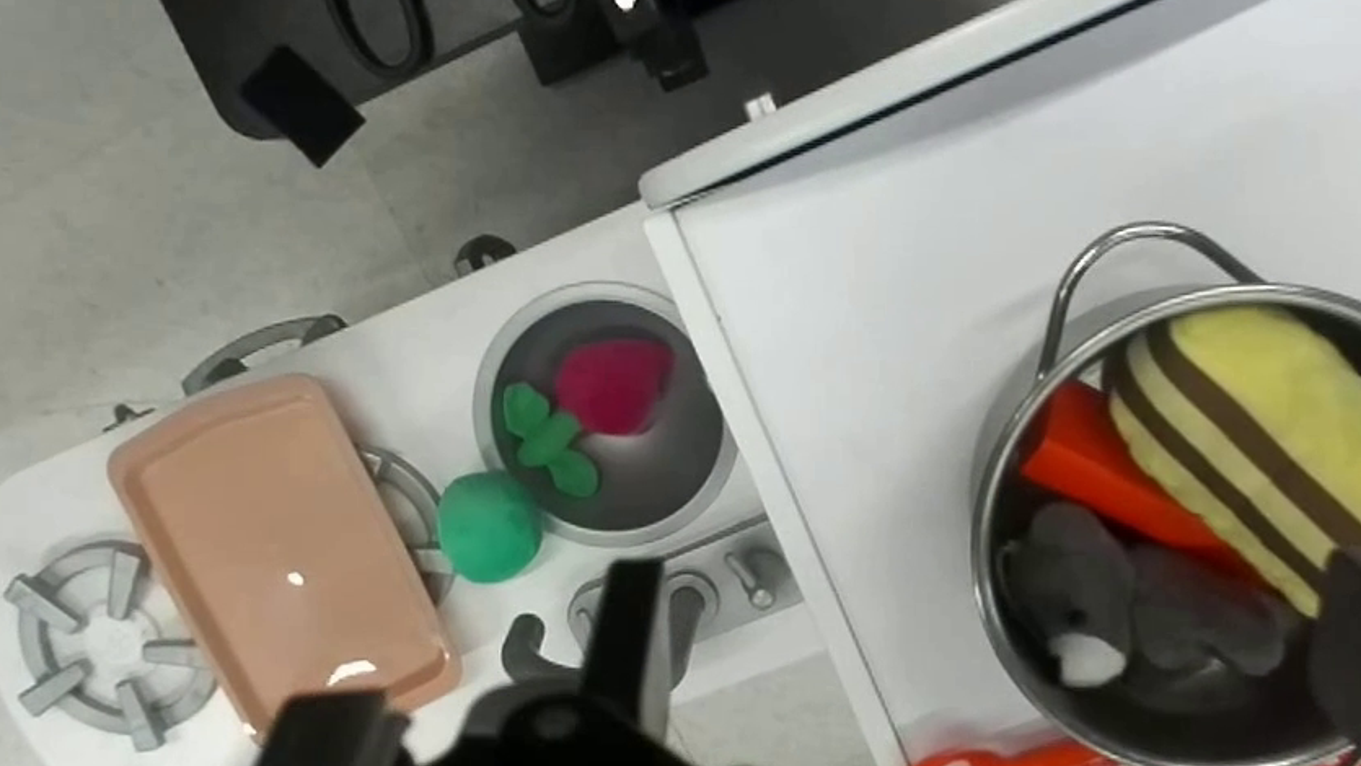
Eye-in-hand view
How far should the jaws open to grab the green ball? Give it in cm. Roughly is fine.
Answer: Something like 6 cm.
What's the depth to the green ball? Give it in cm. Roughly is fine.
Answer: Roughly 70 cm.
